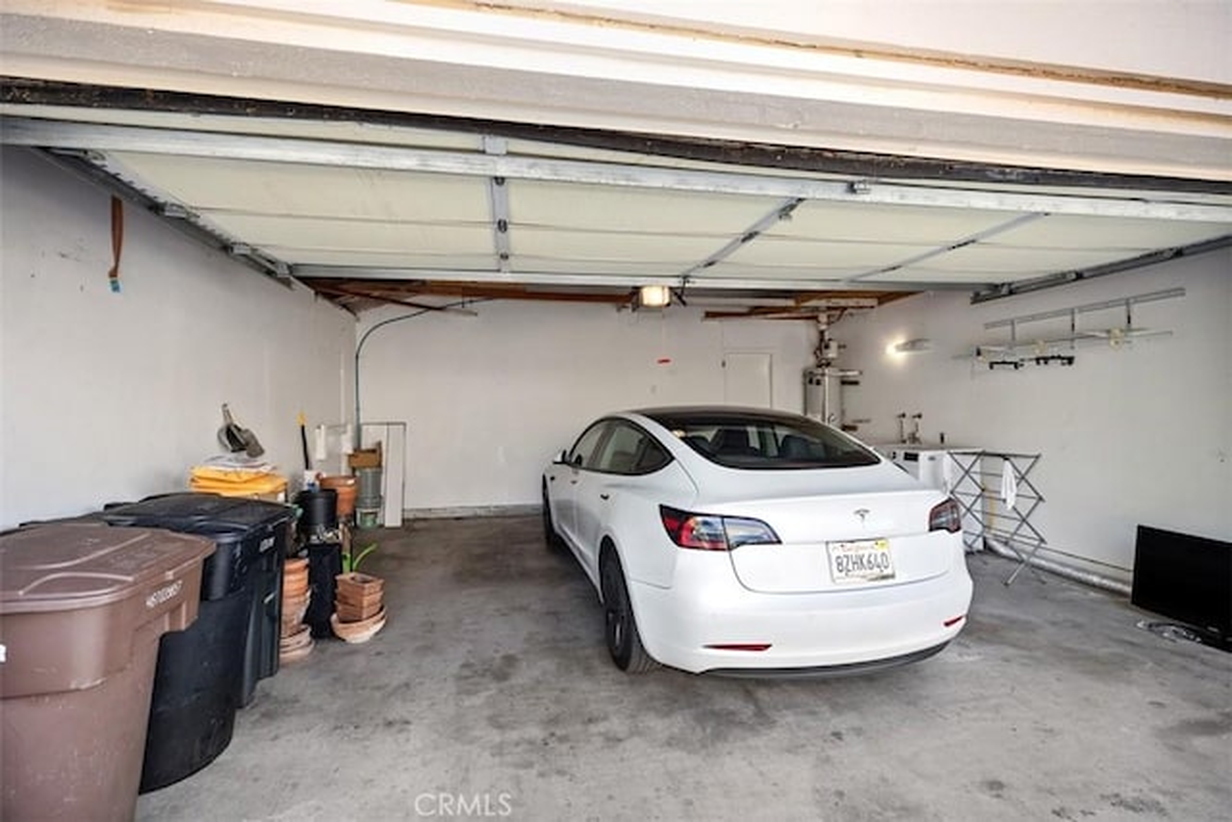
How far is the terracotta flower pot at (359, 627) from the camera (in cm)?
302.7
